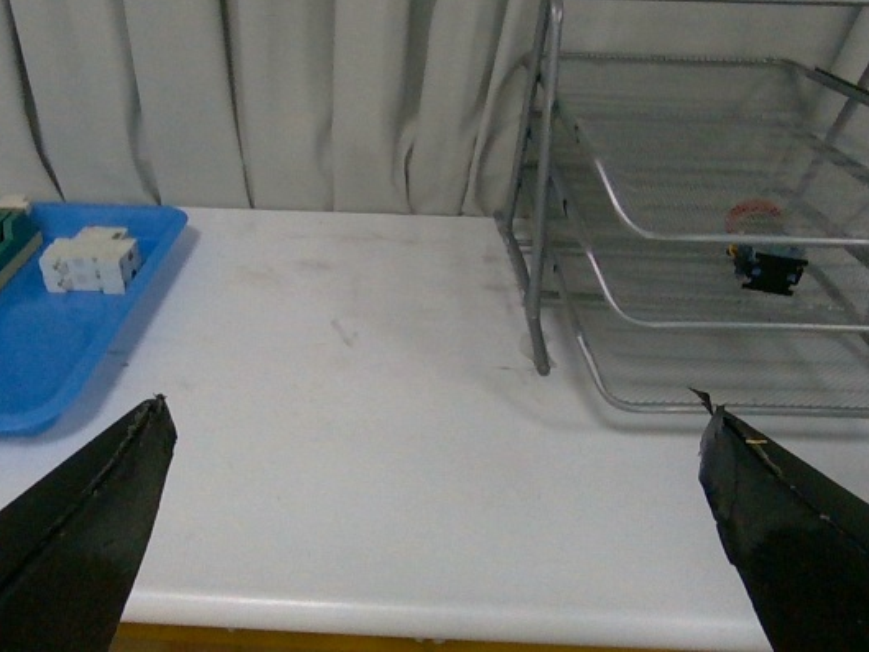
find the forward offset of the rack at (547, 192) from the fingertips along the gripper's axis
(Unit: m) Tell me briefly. 0.396 metres along the approach axis.
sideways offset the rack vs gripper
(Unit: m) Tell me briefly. About 0.132 metres right, I think.
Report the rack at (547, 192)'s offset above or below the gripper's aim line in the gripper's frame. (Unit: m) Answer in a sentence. Go 0.137 metres down.
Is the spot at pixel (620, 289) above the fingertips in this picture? Yes.
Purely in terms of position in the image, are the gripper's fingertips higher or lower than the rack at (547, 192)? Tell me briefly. The gripper's fingertips are lower in the image.
